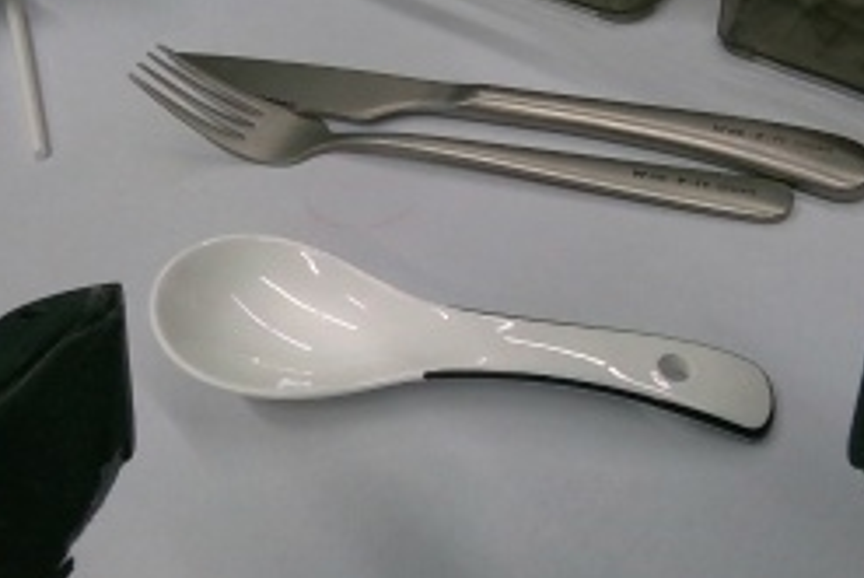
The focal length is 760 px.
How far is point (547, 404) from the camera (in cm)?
16.1
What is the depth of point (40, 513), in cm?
6.8
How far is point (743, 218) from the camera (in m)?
0.181
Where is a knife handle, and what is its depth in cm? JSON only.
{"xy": [701, 138], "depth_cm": 19.7}
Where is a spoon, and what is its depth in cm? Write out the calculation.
Pixel: (425, 341)
Opposite edges: (150, 309), (719, 349)
Size in pixels = √((719 − 150)² + (349 − 309)²) = 570 px
Real size ≈ 12.4 cm
Distance from the camera = focal length × real size ÷ size in pixels = 760 × 12.4 ÷ 570 = 16.5 cm
